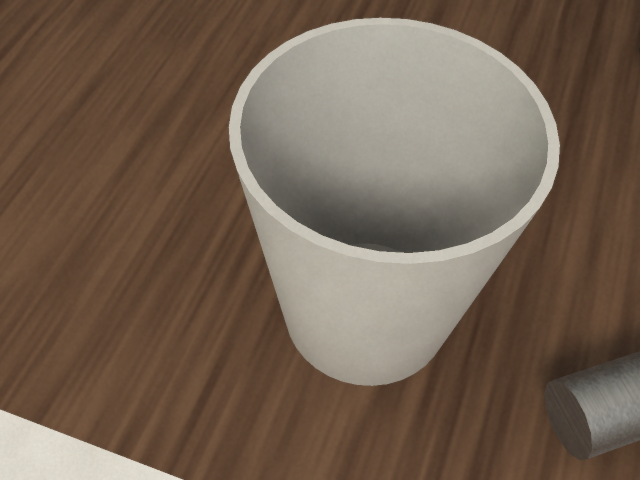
How far is the spot at pixel (x=507, y=141) away from the spot at pixel (x=481, y=76) (cm)? Roughly is fine.
The estimated distance from the spot at pixel (x=481, y=76) to the spot at pixel (x=507, y=141) is 2 cm.
Depth estimate for the cup at (x=387, y=181), please. In cm, please. Roughly is fine.
The distance from the camera to the cup at (x=387, y=181) is 27 cm.
Determine the distance from the cup at (x=387, y=181) to the spot at pixel (x=308, y=19). In cm, please. Roughly is fine.
The actual distance between the cup at (x=387, y=181) and the spot at pixel (x=308, y=19) is close to 14 cm.
Estimate the distance that separates the spot at pixel (x=554, y=411) and the spot at pixel (x=462, y=211). In cm, please. Roughly is fine.
A straight line from the spot at pixel (x=554, y=411) to the spot at pixel (x=462, y=211) would be 7 cm long.
The spot at pixel (x=507, y=141): more than 52 cm from the lens or not? True or false?
false
At what distance from the camera does the spot at pixel (x=402, y=113) appear (cm)? Roughly is fine.
Looking through the camera, the spot at pixel (x=402, y=113) is about 24 cm away.
How far is the spot at pixel (x=462, y=435) to the spot at pixel (x=402, y=113) (cm)? Roughly is fine.
Taking depth into account, the spot at pixel (x=462, y=435) and the spot at pixel (x=402, y=113) are 11 cm apart.
which one closer to camera, the spot at pixel (x=554, y=411) or the spot at pixel (x=308, y=19)?
Of the spot at pixel (x=554, y=411) and the spot at pixel (x=308, y=19), the lower depth value goes to the spot at pixel (x=554, y=411).
